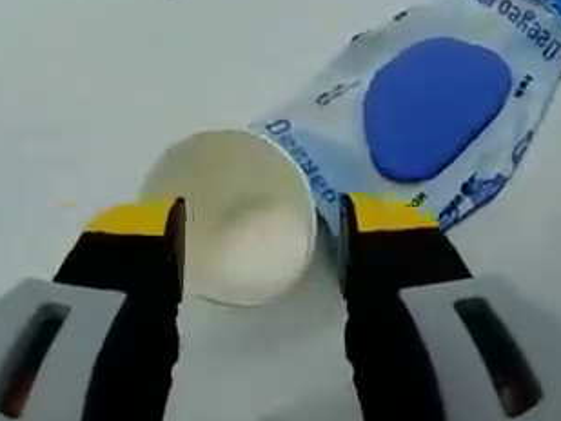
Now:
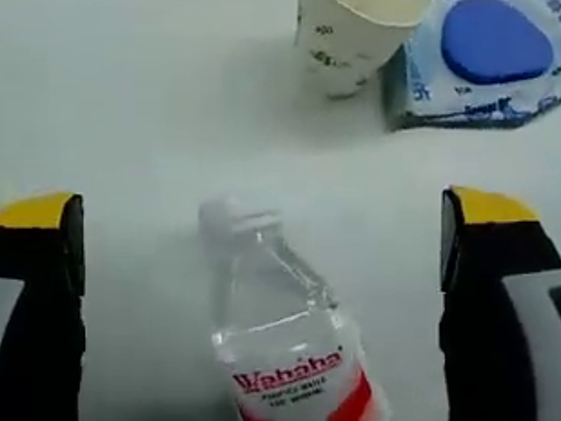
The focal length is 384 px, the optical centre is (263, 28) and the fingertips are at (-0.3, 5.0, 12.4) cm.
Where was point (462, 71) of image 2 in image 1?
[407, 177]
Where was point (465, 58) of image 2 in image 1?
[406, 160]
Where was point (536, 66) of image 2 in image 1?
[494, 101]
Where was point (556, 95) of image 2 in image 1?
[530, 127]
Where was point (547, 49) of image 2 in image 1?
[499, 68]
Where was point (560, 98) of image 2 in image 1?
[535, 127]
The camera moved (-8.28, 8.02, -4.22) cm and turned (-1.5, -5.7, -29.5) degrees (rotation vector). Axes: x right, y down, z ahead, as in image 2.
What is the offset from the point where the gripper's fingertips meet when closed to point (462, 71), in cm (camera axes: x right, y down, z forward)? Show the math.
Match in image 1: (407, 177)
Lens distortion: too large to triangulate
Estimated depth ≈ 22.5 cm
Right of the camera ≈ 12.9 cm
Down from the camera ≈ 2.8 cm
Offset = (right, down, depth) − fingertips = (12.9, 2.8, 22.5) − (-0.3, 5.0, 12.4) = (13.2, -2.2, 10.1) cm
Between the fingers? no
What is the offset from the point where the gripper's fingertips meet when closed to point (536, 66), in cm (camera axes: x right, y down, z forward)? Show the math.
Match in image 1: (494, 101)
Lens distortion: too large to triangulate
Estimated depth ≈ 23.1 cm
Right of the camera ≈ 20.2 cm
Down from the camera ≈ 2.8 cm
Offset = (right, down, depth) − fingertips = (20.2, 2.8, 23.1) − (-0.3, 5.0, 12.4) = (20.5, -2.2, 10.7) cm
Between the fingers? no
